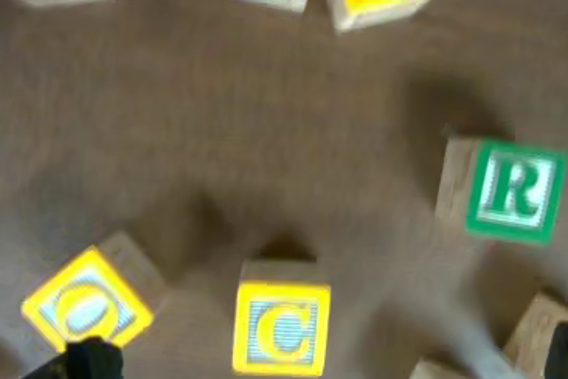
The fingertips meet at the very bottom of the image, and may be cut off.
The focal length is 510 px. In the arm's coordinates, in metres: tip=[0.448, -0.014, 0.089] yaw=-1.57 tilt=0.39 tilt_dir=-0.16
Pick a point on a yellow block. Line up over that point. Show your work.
Yellow block: at (283, 309)
Going straight down, the gripper lands at: (298, 265)
Error right in the picture ≈ -0.006 m
Error up in the picture ≈ -0.012 m
Picture right, in the arm's axes = (cos(yaw), sin(yaw)) = (cos(-1.57), sin(-1.57)) = (0.001, -1.000)
Picture up, in the arm's axes = (-sin(yaw), cos(yaw)) = (1.000, 0.001)
Move = error right × picture right + error up × picture up = -0.006 × (0.001, -1.000) + (-0.012) × (1.000, 0.001) = (-0.012, 0.006) m
Target = tip + move = (0.448, -0.014) + (-0.012, 0.006) = (0.436, -0.008) m
Distance to move = √((-0.012)² + 0.006²) = 0.013 m
Lined up before the move (within 0.02 m)? 0.013 < 0.02, so yes
